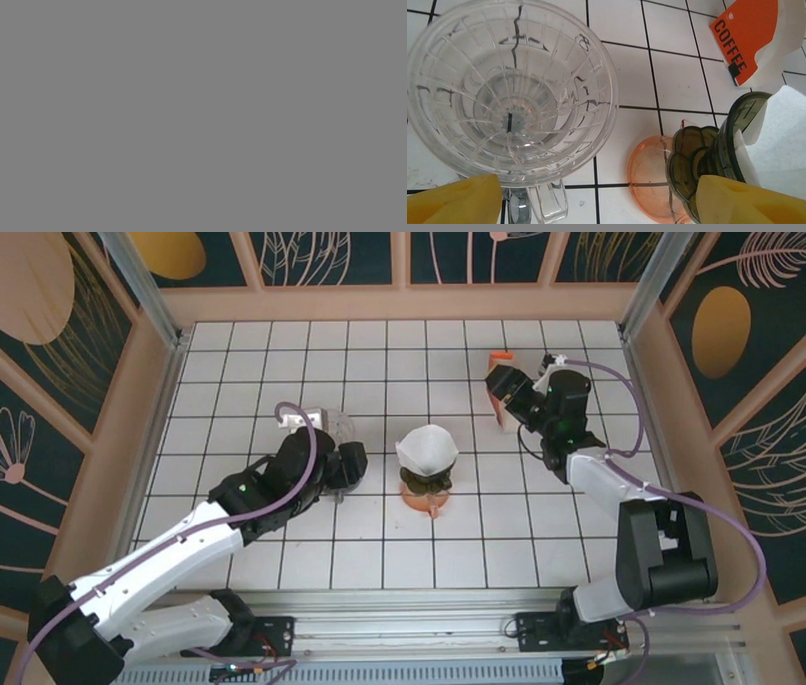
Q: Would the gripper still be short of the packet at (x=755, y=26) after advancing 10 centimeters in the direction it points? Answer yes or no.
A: yes
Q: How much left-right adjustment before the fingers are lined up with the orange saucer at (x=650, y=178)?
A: right by 6.7 centimeters
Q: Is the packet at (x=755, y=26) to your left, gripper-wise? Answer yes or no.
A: no
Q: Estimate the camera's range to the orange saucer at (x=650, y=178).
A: 32.1 centimeters
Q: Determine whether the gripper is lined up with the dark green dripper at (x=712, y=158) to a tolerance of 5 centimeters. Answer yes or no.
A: no
